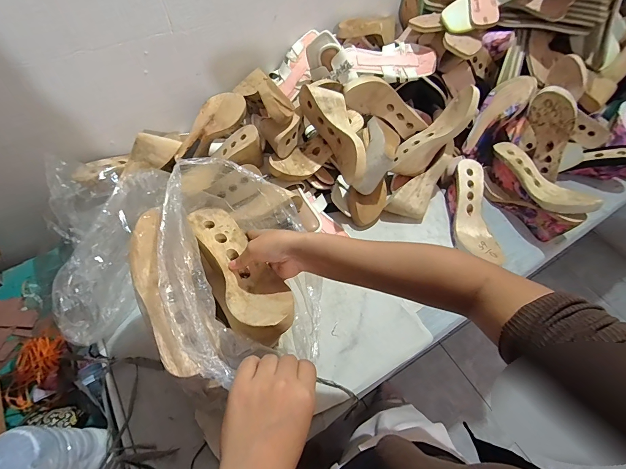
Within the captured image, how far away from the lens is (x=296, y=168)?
2.242ft

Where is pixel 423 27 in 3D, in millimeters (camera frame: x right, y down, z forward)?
(257, -481, 744)

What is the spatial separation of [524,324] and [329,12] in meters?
0.773

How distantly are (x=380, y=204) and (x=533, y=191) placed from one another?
32.0 cm

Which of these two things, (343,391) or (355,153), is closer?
(343,391)

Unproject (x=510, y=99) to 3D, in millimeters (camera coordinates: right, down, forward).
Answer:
(442, -303, 719)

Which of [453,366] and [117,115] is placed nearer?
[117,115]

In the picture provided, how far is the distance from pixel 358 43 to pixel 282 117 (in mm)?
340

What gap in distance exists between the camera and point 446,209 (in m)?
0.754

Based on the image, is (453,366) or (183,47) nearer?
(183,47)

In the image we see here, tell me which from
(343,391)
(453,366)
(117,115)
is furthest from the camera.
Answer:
(453,366)

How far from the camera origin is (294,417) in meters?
0.252

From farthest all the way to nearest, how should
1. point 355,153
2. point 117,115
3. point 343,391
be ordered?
1. point 117,115
2. point 355,153
3. point 343,391

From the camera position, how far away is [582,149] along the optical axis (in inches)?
31.86

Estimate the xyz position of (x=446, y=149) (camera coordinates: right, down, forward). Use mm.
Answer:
(294, -186, 703)

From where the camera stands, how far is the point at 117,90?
0.644 m

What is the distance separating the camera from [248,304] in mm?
393

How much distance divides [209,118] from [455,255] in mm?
579

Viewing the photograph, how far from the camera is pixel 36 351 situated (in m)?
0.649

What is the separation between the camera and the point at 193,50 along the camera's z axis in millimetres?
650

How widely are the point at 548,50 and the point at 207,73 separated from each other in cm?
82.2

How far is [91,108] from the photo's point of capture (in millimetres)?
643

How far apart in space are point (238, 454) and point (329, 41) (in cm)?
73.2
